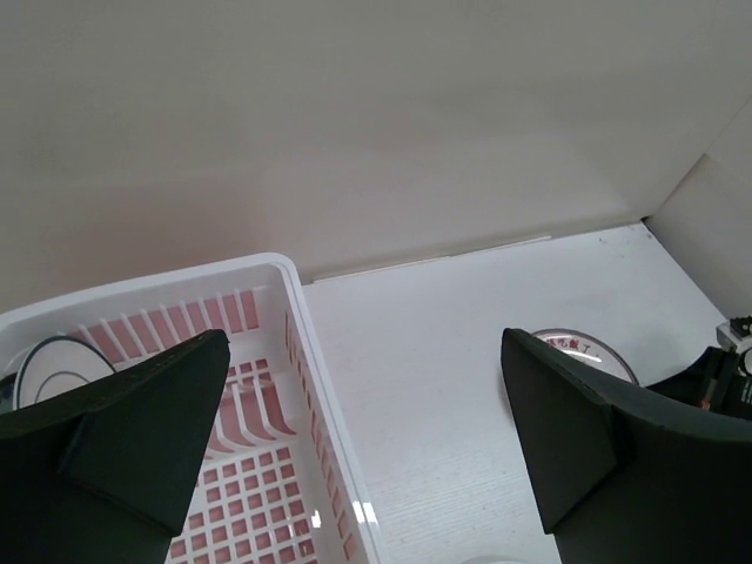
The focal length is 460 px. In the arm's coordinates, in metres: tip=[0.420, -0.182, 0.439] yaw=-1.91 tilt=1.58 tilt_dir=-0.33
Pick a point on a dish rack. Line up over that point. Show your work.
Dish rack: pixel (280, 498)
Going straight down, the gripper lands at: (326, 561)
Gap right in the image: about -0.053 m
Gap up in the image: about 0.055 m
Image right, in the arm's axes = (cos(yaw), sin(yaw)) = (cos(-1.91), sin(-1.91)) = (-0.333, -0.943)
Image up, in the arm's axes = (-sin(yaw), cos(yaw)) = (0.943, -0.333)
Move = gap right * image right + gap up * image up = -0.053 * (-0.333, -0.943) + 0.055 * (0.943, -0.333) = (0.070, 0.032) m
Goal = tip + move = (0.420, -0.182) + (0.070, 0.032) = (0.490, -0.150) m
Distance to move = sqrt(0.070^2 + 0.032^2) = 0.077 m
Lined up to begin with (within 0.02 m)? 0.077 >= 0.02, so no
